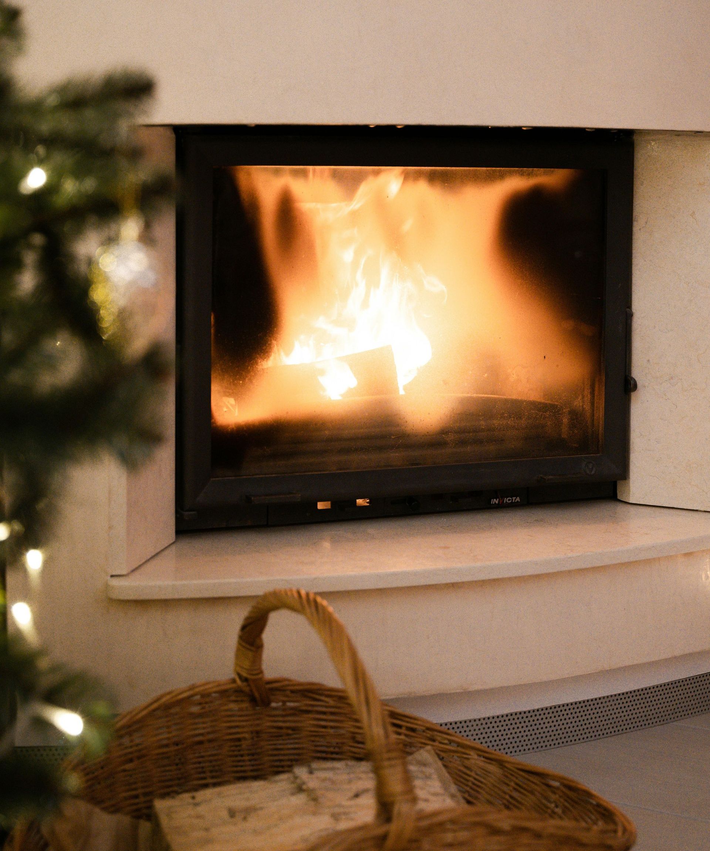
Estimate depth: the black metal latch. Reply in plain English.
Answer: 2.3 m from the camera.
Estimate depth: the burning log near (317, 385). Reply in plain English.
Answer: 2.1 m from the camera.
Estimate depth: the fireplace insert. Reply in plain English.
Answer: 2.1 m from the camera.
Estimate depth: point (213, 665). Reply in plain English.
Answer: 1.9 m from the camera.
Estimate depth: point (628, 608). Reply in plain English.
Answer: 2.0 m from the camera.
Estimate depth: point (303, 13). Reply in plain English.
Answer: 1.9 m from the camera.
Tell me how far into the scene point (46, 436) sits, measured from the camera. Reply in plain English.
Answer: Approximately 1.2 m.
